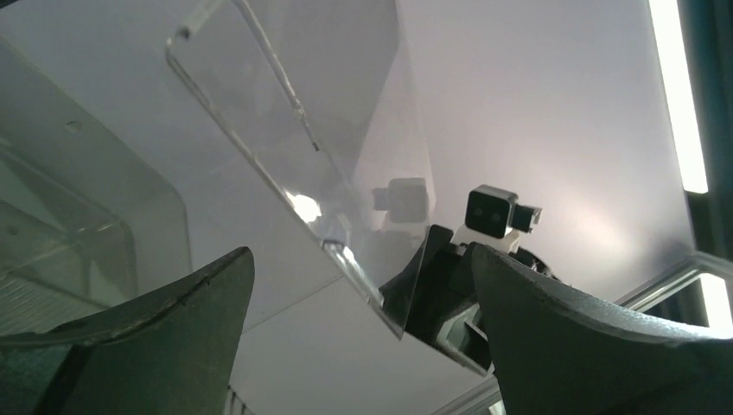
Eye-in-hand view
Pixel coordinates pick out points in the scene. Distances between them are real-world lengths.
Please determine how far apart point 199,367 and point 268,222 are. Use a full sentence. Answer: As the crow flies, point 199,367 to point 268,222 is 46 cm.
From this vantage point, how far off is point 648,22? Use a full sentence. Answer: The camera is separated from point 648,22 by 56 cm.
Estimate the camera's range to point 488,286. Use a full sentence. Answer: Along the camera's viewing axis, point 488,286 is 13 cm out.
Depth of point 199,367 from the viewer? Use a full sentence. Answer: Seen from the camera, point 199,367 lies at a depth of 10 cm.
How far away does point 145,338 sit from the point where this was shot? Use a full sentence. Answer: Judging by eye, point 145,338 is 7 cm from the camera.
